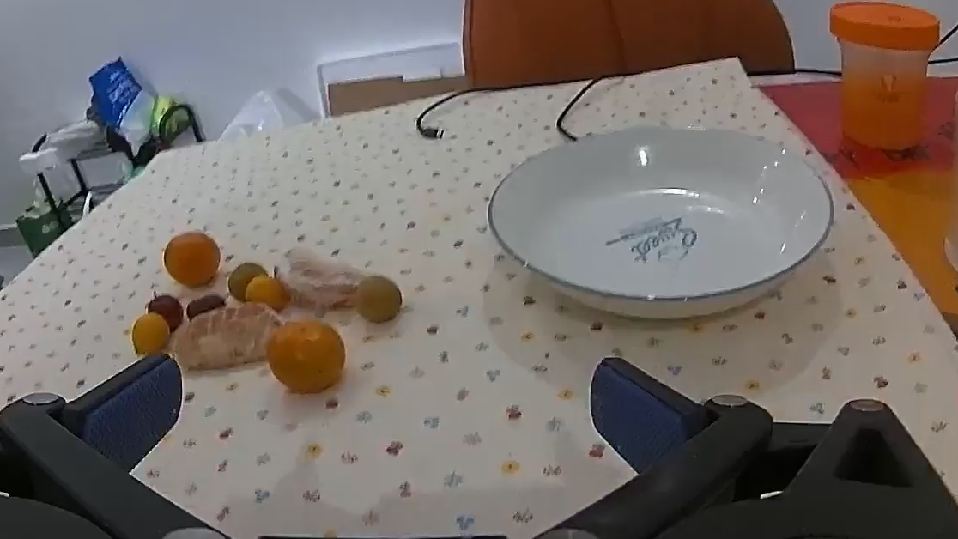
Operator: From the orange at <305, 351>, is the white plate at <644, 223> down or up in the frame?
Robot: up
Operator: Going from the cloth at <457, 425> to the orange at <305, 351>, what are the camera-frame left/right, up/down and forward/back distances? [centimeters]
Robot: left 7.3 centimetres, up 2.8 centimetres, forward 3.1 centimetres
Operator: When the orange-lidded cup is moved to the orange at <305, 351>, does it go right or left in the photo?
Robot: left
